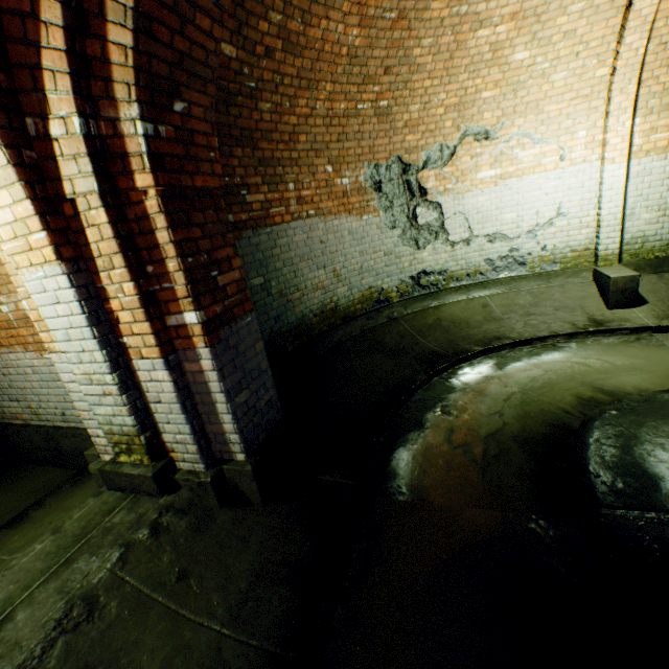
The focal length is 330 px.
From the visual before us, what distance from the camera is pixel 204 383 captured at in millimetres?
2568

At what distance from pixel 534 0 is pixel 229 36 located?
154 inches

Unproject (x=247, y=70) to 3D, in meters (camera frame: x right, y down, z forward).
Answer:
(-0.88, -2.65, 3.35)

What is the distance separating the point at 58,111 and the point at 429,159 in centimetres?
492

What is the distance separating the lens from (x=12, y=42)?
5.91 ft

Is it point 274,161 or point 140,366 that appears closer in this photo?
point 140,366

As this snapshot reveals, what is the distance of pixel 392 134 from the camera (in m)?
5.07

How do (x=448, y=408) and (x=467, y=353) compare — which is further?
(x=467, y=353)

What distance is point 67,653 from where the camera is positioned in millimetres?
1790

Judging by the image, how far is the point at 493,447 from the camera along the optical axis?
10.4 ft

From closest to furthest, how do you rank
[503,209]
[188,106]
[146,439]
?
[188,106] → [146,439] → [503,209]

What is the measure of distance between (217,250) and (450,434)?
2.82 meters

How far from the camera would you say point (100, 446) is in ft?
10.1

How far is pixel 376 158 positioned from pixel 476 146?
1676 millimetres

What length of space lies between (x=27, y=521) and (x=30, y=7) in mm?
4032

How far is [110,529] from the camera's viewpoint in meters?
2.46

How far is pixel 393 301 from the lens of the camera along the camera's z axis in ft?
19.6

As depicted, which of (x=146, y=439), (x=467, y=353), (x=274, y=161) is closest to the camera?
(x=146, y=439)

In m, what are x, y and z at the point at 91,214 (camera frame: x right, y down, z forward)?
(-1.54, -0.76, 2.11)

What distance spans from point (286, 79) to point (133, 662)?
5074 mm

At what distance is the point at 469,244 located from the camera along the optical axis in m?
5.95

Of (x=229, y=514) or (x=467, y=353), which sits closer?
(x=229, y=514)

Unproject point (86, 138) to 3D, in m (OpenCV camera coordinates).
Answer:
(-1.42, -1.12, 1.92)
